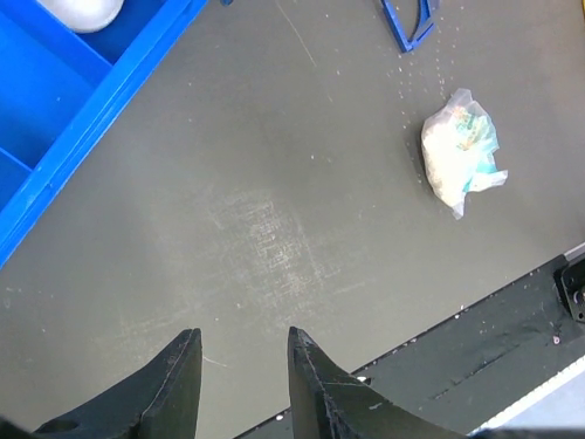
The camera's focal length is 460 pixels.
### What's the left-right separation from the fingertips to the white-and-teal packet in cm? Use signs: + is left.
-18.8

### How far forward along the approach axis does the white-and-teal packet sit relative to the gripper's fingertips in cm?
26.1

